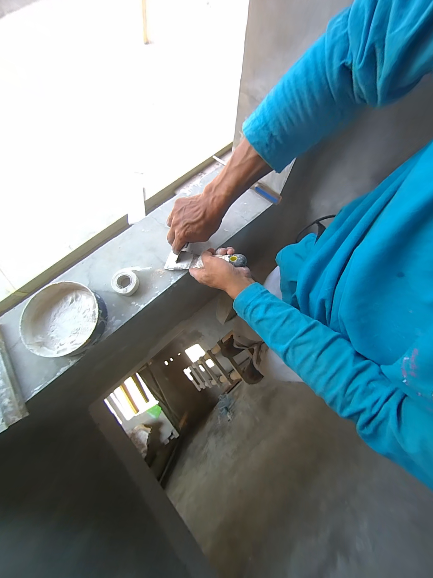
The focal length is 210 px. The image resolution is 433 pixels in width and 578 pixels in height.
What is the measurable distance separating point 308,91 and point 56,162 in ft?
5.827

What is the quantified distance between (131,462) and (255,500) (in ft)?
2.354

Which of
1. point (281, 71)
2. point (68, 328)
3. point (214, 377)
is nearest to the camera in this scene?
point (281, 71)

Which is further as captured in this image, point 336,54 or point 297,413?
point 297,413

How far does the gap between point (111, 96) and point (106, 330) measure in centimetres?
187.9

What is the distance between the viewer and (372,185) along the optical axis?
0.424 m

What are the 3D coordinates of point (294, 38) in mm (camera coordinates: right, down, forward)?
(116, -371, 308)

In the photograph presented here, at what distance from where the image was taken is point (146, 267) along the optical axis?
0.463 metres

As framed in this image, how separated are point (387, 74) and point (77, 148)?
188.5cm

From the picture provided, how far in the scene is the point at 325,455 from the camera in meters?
1.032

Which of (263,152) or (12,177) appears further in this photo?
(12,177)

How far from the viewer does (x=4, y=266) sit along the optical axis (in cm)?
91.1

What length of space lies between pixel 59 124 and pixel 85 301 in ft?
5.546

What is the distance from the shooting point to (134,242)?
492 mm

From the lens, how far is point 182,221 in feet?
1.199

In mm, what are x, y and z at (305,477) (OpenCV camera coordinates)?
(445, 938, 1034)

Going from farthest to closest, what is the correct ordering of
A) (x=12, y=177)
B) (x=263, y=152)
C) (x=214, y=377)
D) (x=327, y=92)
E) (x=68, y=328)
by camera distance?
1. (x=214, y=377)
2. (x=12, y=177)
3. (x=68, y=328)
4. (x=263, y=152)
5. (x=327, y=92)

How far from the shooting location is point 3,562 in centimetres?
39.0

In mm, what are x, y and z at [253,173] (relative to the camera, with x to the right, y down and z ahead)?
(55, -173, 310)

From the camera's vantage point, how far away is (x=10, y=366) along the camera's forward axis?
16.00 inches

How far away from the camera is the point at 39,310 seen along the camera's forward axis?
0.429m

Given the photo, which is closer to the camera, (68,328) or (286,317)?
(286,317)

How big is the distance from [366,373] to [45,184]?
6.037ft
